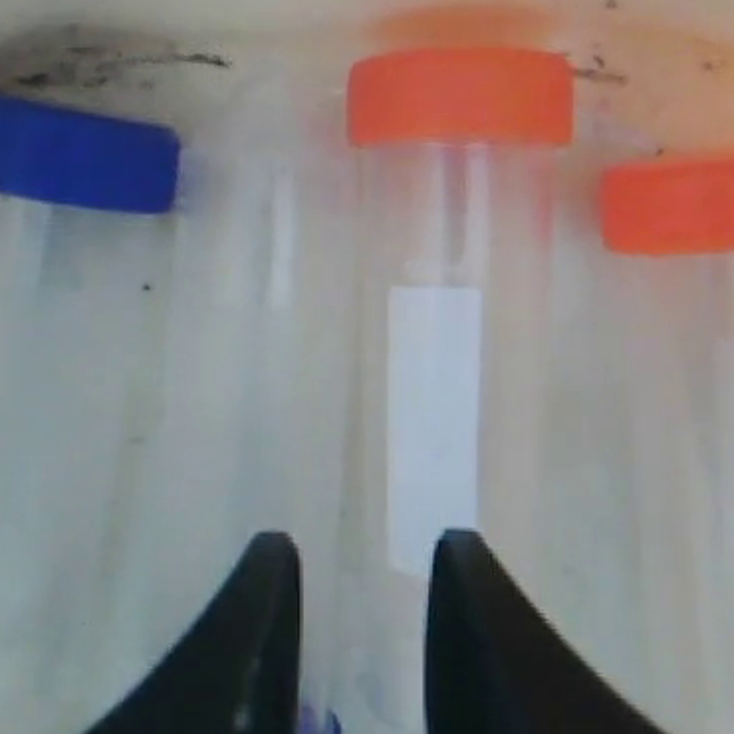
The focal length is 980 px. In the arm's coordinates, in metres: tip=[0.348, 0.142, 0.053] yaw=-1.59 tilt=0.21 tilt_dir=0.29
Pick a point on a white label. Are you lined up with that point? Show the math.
White label: at (435, 385)
Where the gripper would land: (383, 480)
Offset right in the image ≈ 0.009 m
Offset up in the image ≈ 0.017 m
Image right, in the arm's axes = (cos(yaw), sin(yaw)) = (cos(-1.59), sin(-1.59)) = (-0.019, -1.000)
Image up, in the arm's axes = (-sin(yaw), cos(yaw)) = (1.000, -0.019)
Move = offset right × image right + offset up × image up = 0.009 × (-0.019, -1.000) + 0.017 × (1.000, -0.019) = (0.017, -0.009) m
Goal = tip + move = (0.348, 0.142) + (0.017, -0.009) = (0.365, 0.133) m
Distance to move = √(0.017² + (-0.009)²) = 0.019 m
Lined up (within 0.02 m)? 0.019 < 0.02, so yes
